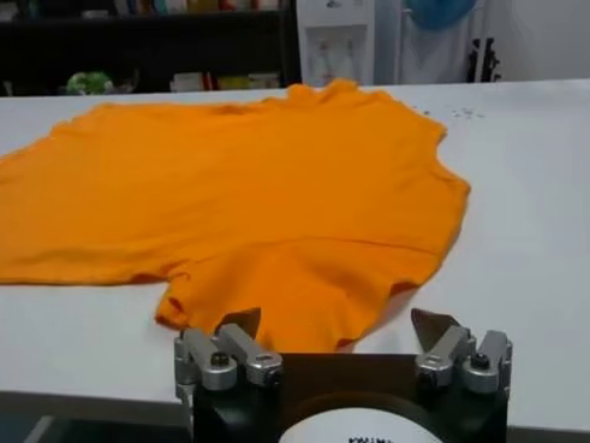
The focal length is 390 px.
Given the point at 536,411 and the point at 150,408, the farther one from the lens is the point at 150,408.
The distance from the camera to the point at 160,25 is 196.3 cm.
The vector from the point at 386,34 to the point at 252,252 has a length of 186.3 cm.
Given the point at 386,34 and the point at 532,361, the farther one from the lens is the point at 386,34.
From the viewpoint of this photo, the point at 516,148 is 42.2 cm away.
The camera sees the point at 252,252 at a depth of 28.8 cm.
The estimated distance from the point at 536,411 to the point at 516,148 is 32.6 cm.
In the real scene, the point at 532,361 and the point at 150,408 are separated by 20.3 cm, point to point.
